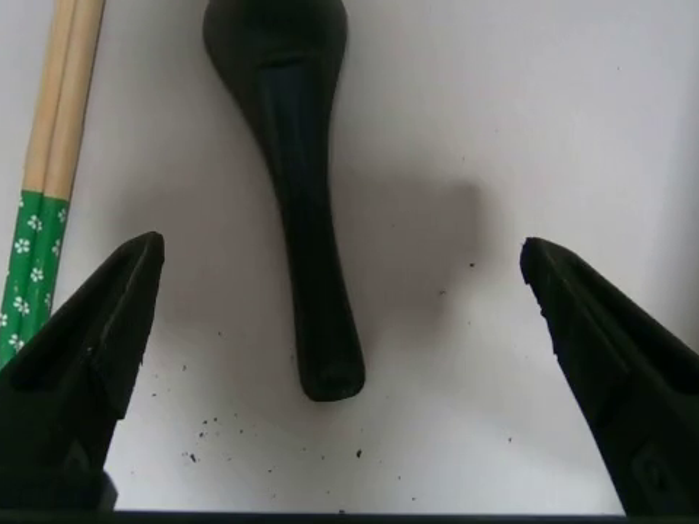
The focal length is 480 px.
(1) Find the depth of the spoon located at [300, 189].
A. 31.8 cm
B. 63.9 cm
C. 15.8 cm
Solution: C
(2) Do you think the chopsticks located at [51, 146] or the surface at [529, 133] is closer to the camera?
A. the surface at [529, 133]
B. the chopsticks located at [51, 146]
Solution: B
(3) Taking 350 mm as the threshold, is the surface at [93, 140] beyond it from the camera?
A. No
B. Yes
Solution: A
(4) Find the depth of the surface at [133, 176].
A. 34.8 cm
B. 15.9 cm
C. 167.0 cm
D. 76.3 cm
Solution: B
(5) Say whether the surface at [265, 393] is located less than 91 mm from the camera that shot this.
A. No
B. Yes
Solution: A
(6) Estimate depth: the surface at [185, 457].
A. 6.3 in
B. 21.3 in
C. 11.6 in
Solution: A
